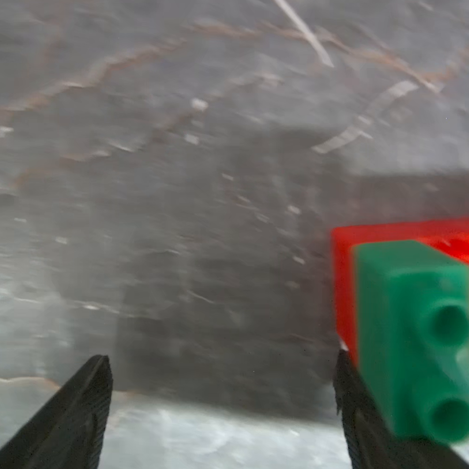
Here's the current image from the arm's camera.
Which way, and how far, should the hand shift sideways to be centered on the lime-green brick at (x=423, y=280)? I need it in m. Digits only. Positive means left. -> -0.036
